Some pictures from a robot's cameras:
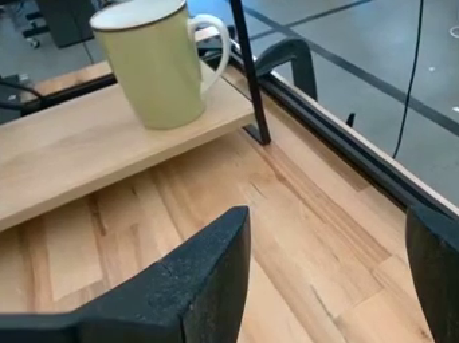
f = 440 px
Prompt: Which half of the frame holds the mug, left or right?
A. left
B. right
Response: A

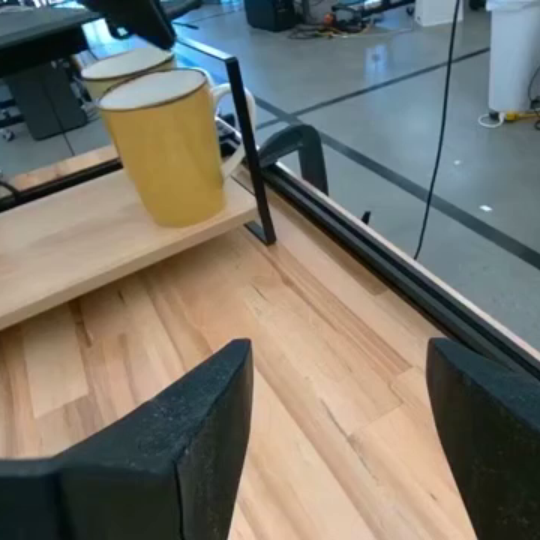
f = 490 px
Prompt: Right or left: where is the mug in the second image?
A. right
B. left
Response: B

